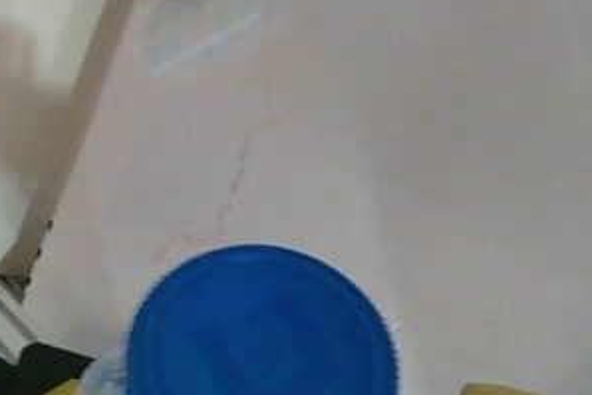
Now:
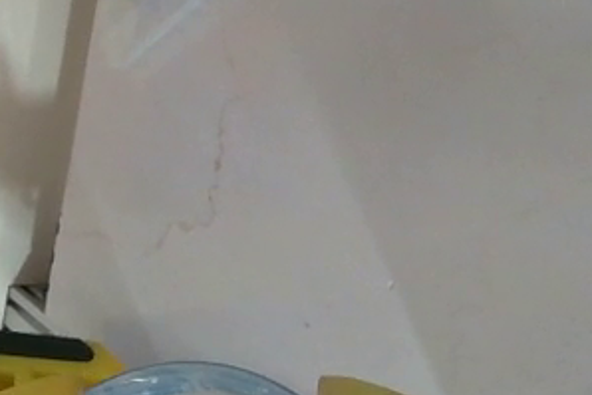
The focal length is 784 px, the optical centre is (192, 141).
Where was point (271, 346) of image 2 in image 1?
hidden
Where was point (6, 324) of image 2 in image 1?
out of view
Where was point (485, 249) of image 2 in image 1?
[499, 307]
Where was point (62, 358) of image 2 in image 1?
moved
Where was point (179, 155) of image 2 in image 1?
[195, 171]
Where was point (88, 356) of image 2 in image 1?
moved
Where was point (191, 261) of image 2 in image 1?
hidden
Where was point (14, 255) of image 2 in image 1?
out of view
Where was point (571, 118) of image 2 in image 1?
out of view
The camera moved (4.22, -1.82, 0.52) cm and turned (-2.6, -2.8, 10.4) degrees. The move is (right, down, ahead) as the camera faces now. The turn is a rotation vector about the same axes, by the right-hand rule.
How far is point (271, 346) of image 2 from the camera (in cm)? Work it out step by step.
Same point in image 1: hidden, so can't triangulate
Depth by eye ≈ 50.2 cm
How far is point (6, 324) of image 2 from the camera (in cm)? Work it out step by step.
Same point in image 1: out of view, so can't triangulate
Depth by eye ≈ 78.6 cm
